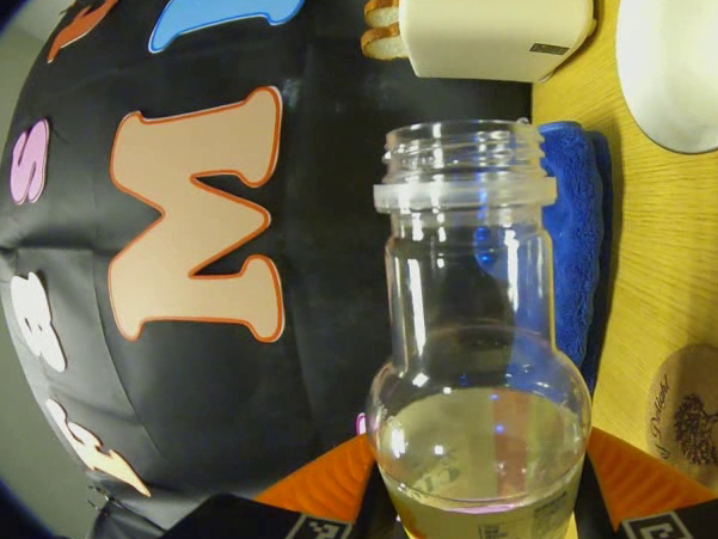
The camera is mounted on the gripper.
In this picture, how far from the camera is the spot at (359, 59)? ~0.452 metres
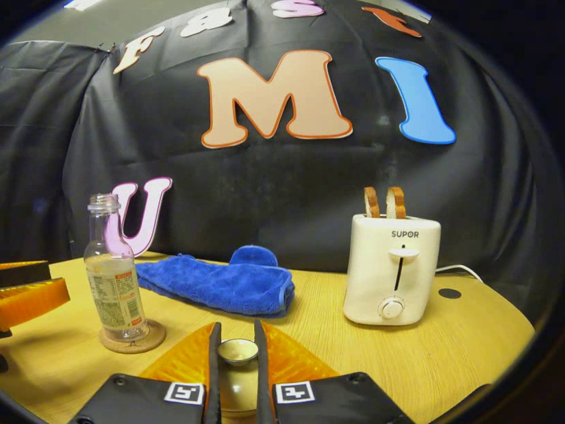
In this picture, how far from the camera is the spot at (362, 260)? ~0.282 metres
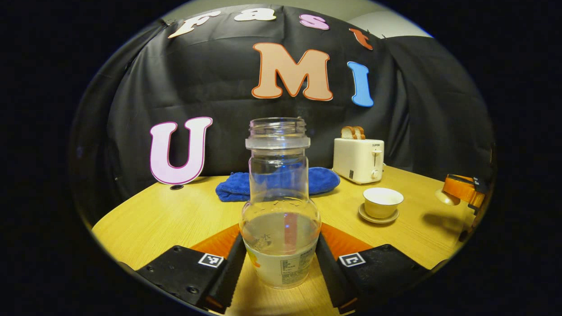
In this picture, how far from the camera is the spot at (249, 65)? ~0.475 metres
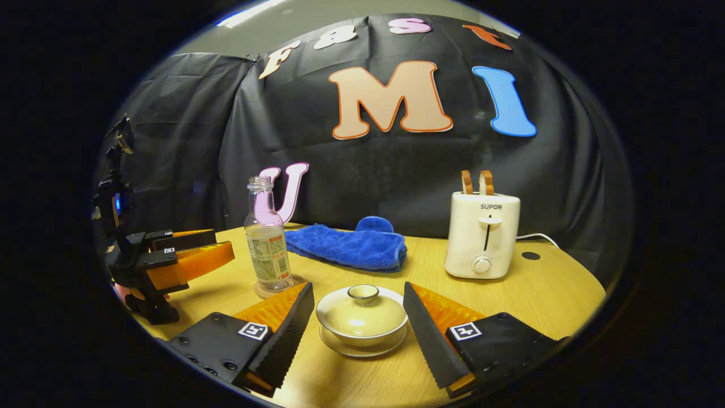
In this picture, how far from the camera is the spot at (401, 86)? ~0.466 metres
